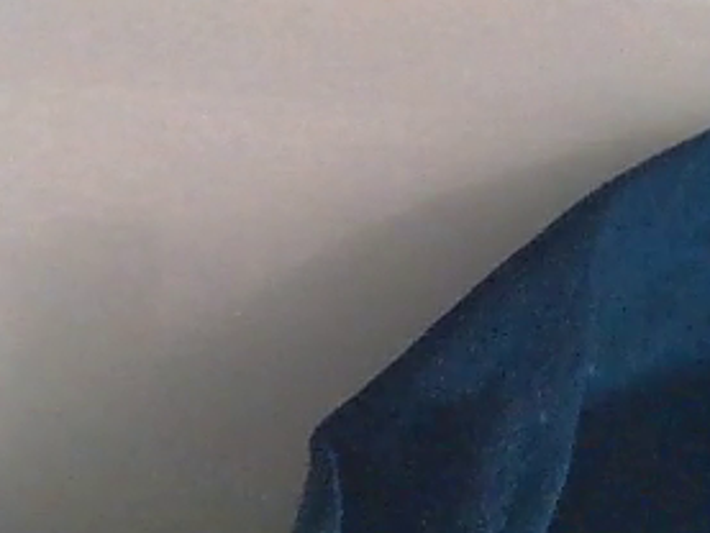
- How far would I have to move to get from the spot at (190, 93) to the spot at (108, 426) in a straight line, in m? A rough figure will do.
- 0.07 metres
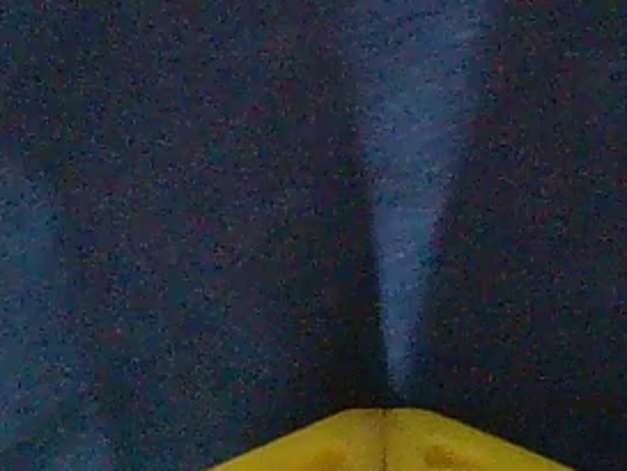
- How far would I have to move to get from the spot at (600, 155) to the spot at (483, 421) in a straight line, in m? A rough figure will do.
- 0.03 metres
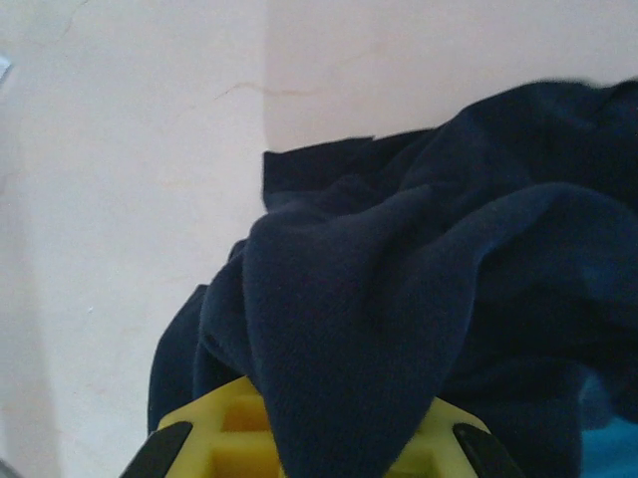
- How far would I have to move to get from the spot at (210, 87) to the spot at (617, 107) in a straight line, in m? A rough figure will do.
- 0.32 metres
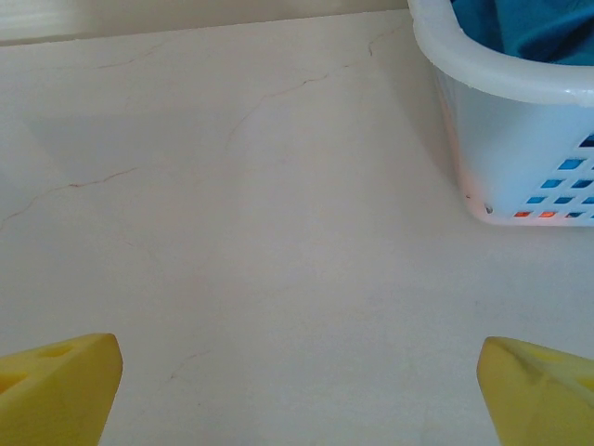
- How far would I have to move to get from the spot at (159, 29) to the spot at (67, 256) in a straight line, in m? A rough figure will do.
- 0.32 metres
